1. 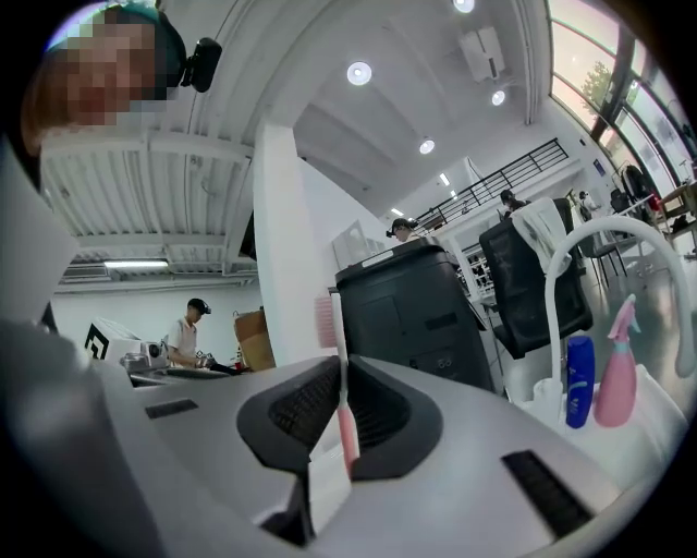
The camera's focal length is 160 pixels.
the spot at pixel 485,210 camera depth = 424.1 cm
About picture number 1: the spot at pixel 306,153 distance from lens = 413.9 cm
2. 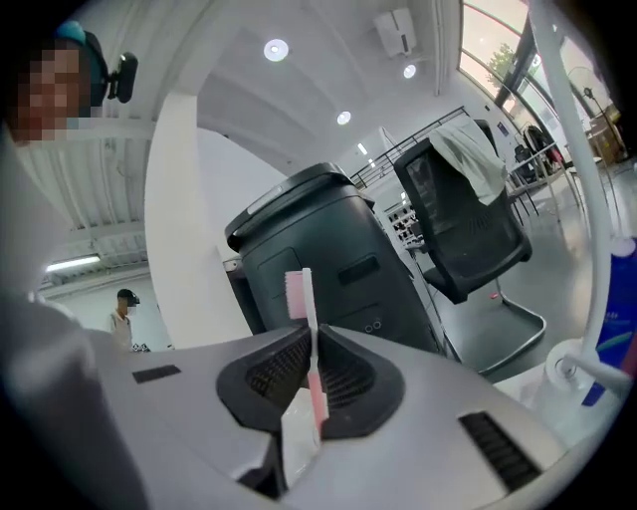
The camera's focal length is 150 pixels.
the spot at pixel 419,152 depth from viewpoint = 40.3 cm
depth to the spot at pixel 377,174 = 544.3 cm
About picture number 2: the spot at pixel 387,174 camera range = 518.7 cm
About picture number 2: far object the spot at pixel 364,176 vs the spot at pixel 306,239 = the spot at pixel 364,176
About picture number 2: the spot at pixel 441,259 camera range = 50.7 cm
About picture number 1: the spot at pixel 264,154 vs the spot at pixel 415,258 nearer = the spot at pixel 415,258
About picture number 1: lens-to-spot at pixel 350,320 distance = 71.6 cm
